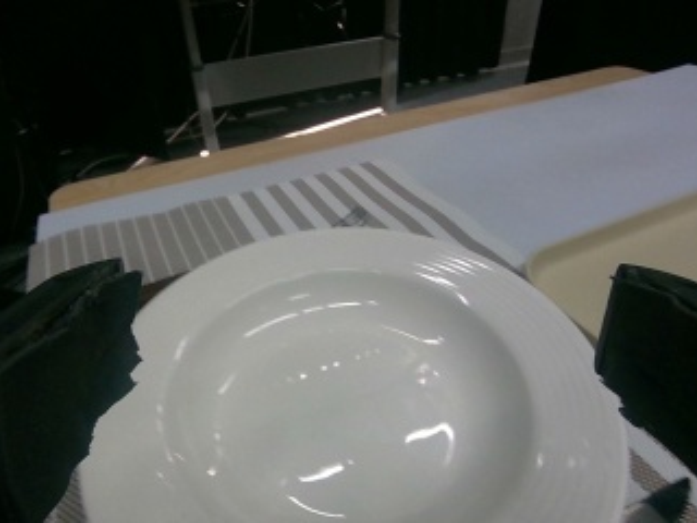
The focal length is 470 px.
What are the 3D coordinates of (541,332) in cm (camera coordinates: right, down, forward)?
(8.8, 3.2, 22.2)

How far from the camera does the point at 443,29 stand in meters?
2.395

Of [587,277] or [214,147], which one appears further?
[214,147]

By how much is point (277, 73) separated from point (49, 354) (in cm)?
176.4

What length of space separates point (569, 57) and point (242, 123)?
130.0 cm

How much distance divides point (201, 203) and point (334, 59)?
4.965 feet

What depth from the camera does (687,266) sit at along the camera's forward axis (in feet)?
1.006

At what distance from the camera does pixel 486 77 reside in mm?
2644

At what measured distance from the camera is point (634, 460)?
0.206 meters

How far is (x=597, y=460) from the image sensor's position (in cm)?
17.2

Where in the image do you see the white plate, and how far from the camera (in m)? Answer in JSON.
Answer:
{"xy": [371, 382], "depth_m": 0.227}

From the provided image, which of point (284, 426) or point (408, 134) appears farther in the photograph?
point (408, 134)

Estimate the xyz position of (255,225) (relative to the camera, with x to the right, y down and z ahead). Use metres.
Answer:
(-0.070, -0.027, 0.353)

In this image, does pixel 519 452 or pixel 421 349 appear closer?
pixel 519 452

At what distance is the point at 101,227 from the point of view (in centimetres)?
34.8

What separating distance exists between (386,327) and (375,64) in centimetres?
174.3

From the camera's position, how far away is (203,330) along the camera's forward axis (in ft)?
0.758

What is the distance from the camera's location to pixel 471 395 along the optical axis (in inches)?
8.66
